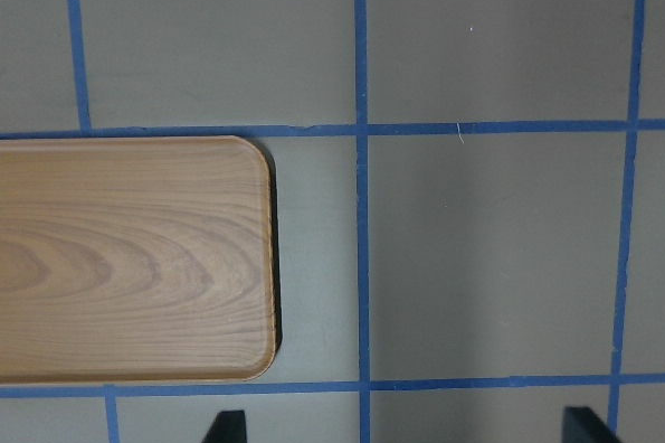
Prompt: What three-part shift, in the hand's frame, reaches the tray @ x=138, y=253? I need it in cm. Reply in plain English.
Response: 21.5 cm left, 0.8 cm up and 31.3 cm forward, relative to the hand.

